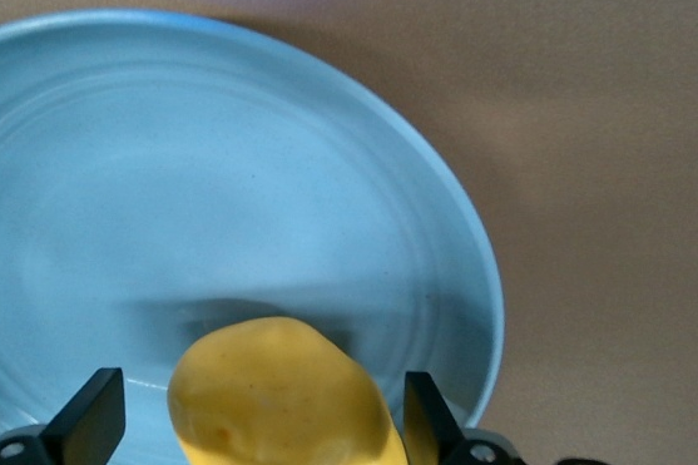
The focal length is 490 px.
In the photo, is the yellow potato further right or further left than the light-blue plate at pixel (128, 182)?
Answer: right
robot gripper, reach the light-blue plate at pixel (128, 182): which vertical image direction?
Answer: up
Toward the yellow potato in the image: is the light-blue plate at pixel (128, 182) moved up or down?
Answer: down
